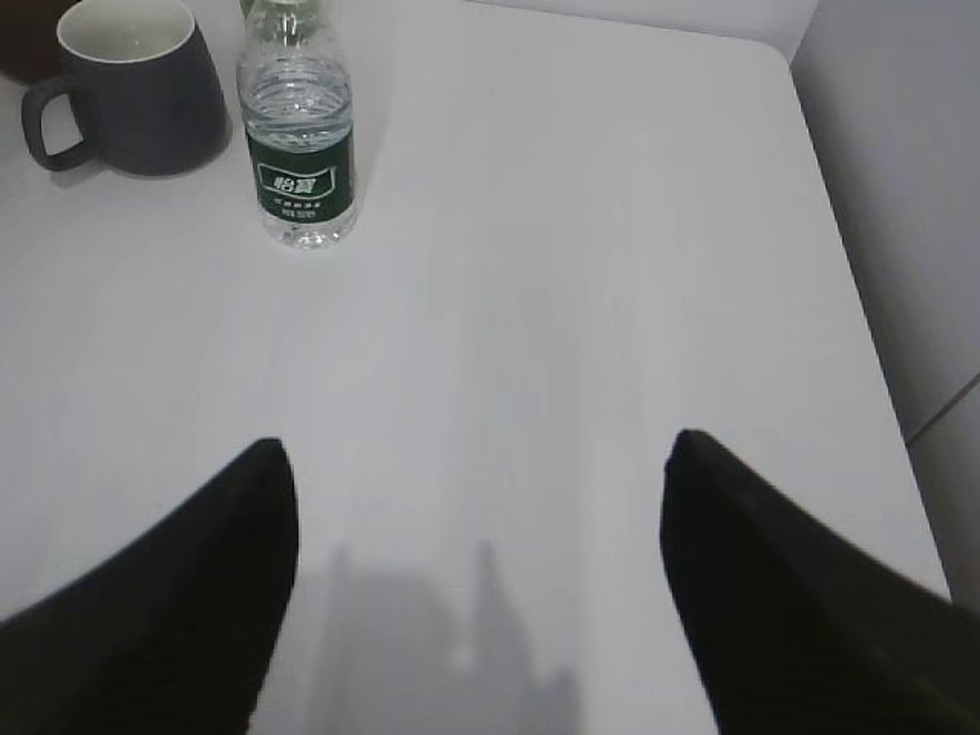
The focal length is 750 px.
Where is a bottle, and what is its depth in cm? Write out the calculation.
Location: (294, 80)
Opposite edges: (245, 126), (351, 122)
Apparent size = √((351 - 245)² + (126 - 122)²) = 106 px
Physical size ≈ 5.1 cm
Depth = focal length · physical size / apparent size = 750 · 5.1 / 106 = 36.1 cm
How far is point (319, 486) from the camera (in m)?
0.345
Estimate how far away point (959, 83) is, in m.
0.430
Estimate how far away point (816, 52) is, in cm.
61.7
